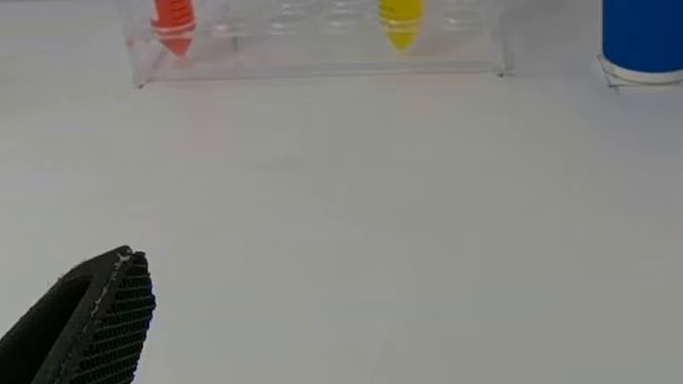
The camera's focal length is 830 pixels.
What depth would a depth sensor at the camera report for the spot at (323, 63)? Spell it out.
Fifty-six centimetres.

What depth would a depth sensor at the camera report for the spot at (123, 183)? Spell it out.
Forty-four centimetres.

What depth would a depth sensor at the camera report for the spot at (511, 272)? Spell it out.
Thirty-five centimetres.

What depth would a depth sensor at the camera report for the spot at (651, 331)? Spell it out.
Thirty-one centimetres.

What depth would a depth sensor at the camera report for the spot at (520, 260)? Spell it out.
Thirty-six centimetres.

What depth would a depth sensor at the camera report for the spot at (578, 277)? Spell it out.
Thirty-five centimetres.

